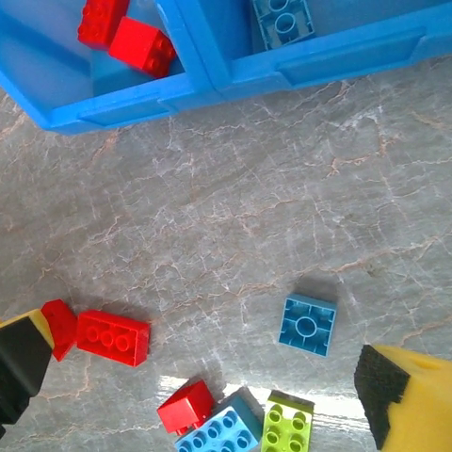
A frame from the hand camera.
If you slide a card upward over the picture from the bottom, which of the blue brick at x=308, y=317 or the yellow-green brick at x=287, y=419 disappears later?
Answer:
the blue brick
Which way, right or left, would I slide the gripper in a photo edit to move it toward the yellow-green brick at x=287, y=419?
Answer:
right
